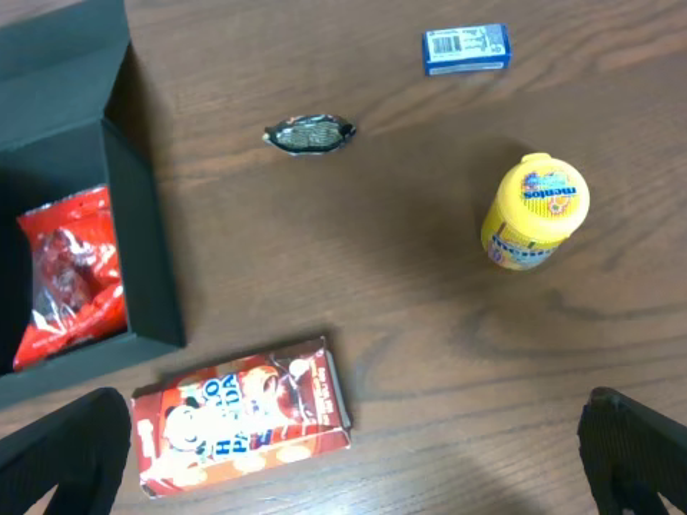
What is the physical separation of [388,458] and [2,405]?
30.6 centimetres

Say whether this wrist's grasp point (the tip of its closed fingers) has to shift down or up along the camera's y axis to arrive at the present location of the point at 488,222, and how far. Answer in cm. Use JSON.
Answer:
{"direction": "up", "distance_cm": 6.1}

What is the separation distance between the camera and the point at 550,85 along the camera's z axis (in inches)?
16.64

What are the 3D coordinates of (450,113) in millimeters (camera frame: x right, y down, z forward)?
(98, -132, 424)

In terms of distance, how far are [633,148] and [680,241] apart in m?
0.09

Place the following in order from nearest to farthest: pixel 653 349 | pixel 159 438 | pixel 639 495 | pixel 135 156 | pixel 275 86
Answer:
pixel 639 495 → pixel 159 438 → pixel 653 349 → pixel 135 156 → pixel 275 86

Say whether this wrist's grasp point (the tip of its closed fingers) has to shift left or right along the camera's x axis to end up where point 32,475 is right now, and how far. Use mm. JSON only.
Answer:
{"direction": "left", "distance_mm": 46}

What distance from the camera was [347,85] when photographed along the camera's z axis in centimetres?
44.7

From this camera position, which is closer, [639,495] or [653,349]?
[639,495]

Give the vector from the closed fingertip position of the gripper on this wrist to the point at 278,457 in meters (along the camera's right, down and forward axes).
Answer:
(-0.045, 0.101, 0.220)

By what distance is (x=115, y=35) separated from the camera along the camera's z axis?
49.9 centimetres

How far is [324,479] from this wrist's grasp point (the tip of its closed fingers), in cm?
27.5

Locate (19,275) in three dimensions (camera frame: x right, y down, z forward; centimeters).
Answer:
(-28.6, 1.6, 41.2)

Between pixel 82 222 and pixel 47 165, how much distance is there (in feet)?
0.18

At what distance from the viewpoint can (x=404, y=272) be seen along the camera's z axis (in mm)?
381

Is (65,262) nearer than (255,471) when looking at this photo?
No

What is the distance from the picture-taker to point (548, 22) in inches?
17.56

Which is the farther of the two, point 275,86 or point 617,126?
point 275,86

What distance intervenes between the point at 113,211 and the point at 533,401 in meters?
0.33

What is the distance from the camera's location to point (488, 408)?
0.34 metres

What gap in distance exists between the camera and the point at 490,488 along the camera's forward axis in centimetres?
32.4

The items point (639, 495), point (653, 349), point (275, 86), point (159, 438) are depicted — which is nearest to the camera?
point (639, 495)

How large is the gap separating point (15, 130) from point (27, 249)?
10.9cm

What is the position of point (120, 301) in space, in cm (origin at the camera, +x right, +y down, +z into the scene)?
(-16.5, 3.2, 34.7)

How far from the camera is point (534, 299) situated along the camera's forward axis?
1.189 ft

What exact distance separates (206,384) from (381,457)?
13.6 cm

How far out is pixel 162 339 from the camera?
0.34m
